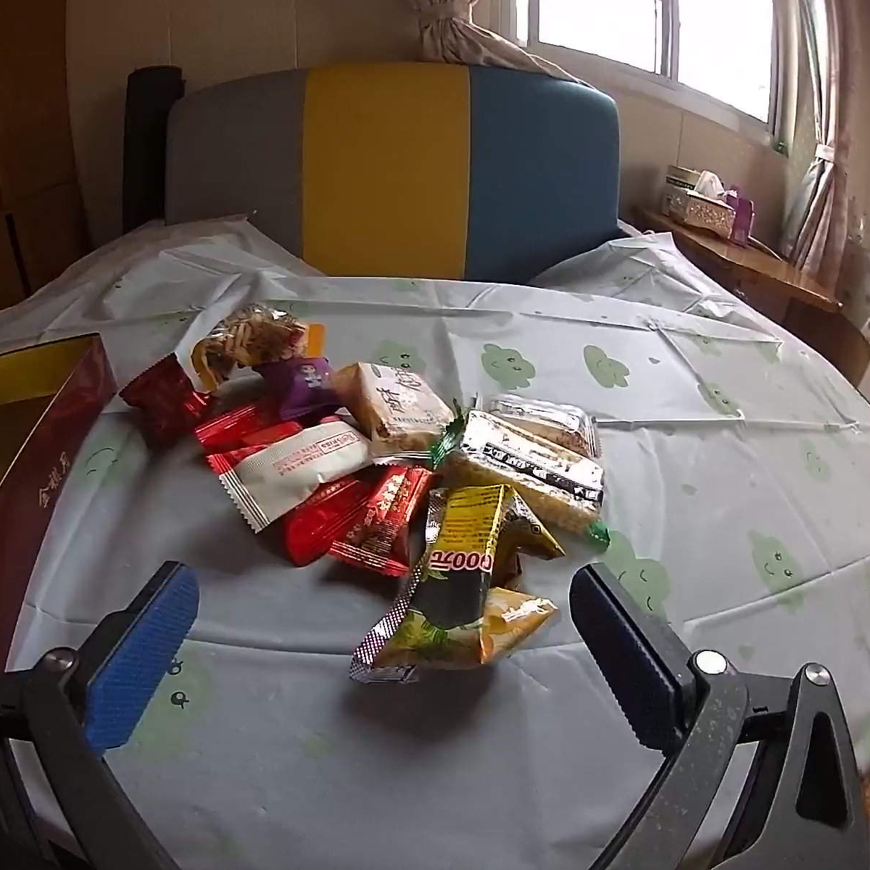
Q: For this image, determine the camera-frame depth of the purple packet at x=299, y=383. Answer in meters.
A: 0.260 m
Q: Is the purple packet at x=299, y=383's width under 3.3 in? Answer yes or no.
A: yes
